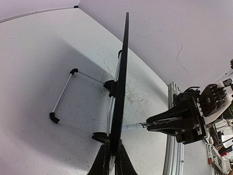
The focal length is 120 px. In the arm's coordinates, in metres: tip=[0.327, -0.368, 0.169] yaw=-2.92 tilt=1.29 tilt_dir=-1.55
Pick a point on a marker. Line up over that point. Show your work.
Marker: pixel (145, 125)
Spot straight below the gripper: (65, 163)
Error right in the picture ~ 0.090 m
Error up in the picture ~ 0.060 m
Picture right, in the arm's axes = (cos(yaw), sin(yaw)) = (cos(-2.92), sin(-2.92)) = (-0.976, -0.220)
Picture up, in the arm's axes = (-sin(yaw), cos(yaw)) = (0.220, -0.976)
Move = error right * picture right + error up * picture up = 0.090 * (-0.976, -0.220) + 0.060 * (0.220, -0.976) = (-0.075, -0.078) m
New position = tip + move = (0.327, -0.368) + (-0.075, -0.078) = (0.252, -0.446) m
Distance to move = sqrt((-0.075)**2 + (-0.078)**2) = 0.108 m
Lined up before moving (within 0.02 m)? 0.108 >= 0.02, so no
